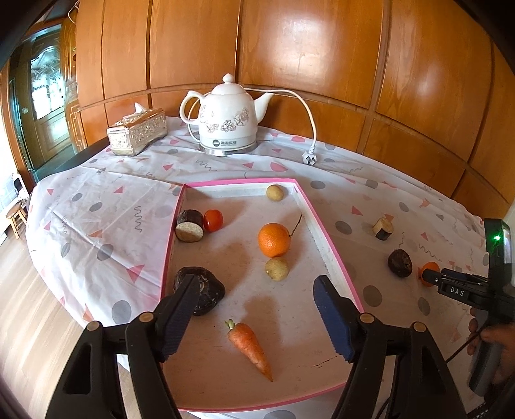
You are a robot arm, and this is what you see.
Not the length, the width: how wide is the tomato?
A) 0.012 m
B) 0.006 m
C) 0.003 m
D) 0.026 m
D
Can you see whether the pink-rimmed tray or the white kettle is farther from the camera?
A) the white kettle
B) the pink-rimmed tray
A
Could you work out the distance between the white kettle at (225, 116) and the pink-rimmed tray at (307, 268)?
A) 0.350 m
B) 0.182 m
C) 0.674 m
A
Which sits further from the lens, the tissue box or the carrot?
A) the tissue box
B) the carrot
A
